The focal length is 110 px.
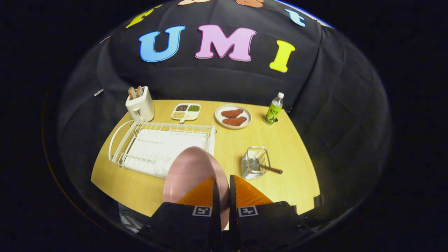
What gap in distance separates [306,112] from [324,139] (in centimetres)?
31.8

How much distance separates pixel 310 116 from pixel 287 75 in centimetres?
45.0

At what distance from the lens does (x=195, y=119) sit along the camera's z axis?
577 mm

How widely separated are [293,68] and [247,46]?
0.40m

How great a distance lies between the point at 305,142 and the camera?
35.19 inches

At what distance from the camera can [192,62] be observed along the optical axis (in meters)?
0.57

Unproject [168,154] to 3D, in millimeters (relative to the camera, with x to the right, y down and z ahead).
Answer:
(-229, 106, 403)

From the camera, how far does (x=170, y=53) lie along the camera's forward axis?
486 mm

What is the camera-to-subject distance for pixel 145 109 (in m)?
0.47

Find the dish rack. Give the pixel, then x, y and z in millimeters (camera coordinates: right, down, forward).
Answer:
(153, 146), at (-312, 80, 419)

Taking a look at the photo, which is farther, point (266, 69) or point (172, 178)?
point (266, 69)

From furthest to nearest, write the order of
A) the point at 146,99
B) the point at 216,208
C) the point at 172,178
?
the point at 146,99 → the point at 172,178 → the point at 216,208

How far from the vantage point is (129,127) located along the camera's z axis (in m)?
0.47

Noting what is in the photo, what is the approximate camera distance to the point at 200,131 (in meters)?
0.50

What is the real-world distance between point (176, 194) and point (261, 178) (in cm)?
31.3

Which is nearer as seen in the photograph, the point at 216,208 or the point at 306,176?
the point at 216,208

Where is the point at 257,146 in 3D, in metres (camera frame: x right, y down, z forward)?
(0.140, 0.078, 0.499)

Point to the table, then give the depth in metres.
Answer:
(297, 146), 0.515 metres

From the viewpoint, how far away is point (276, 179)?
1.238 feet
